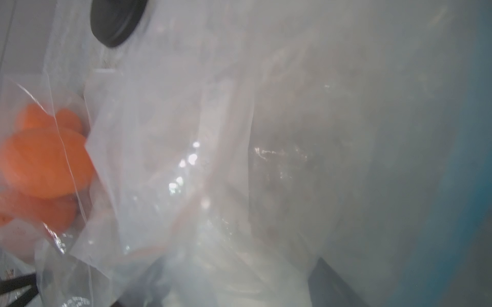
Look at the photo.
### If the gripper were to line up with the orange at (47, 167), would it shift left or right?
Left

### Forward gap along the tool axis between gripper tips and the orange at (47, 167)?
~9.6 cm

